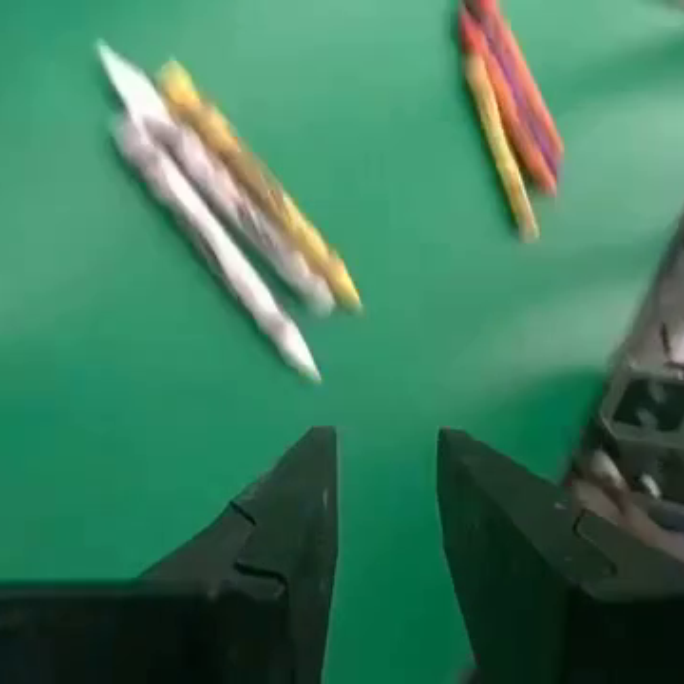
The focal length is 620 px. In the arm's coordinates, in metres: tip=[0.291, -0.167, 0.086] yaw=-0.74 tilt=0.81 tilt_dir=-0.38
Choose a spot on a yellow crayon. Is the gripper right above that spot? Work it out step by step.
Yellow crayon: at (196, 111)
Going straight down, the gripper lands at: (154, 396)
Gap right in the image: about 0.012 m
Gap up in the image: about 0.079 m
Image right, in the arm's axes = (cos(yaw), sin(yaw)) = (cos(-0.74), sin(-0.74)) = (0.738, -0.674)
Image up, in the arm's axes = (-sin(yaw), cos(yaw)) = (0.674, 0.738)
Move = gap right * image right + gap up * image up = 0.012 * (0.738, -0.674) + 0.079 * (0.674, 0.738) = (0.062, 0.050) m
Target = tip + move = (0.291, -0.167) + (0.062, 0.050) = (0.353, -0.117) m
Length of the move = sqrt(0.062^2 + 0.050^2) = 0.080 m
Lined up (within 0.02 m)? 0.080 >= 0.02, so no
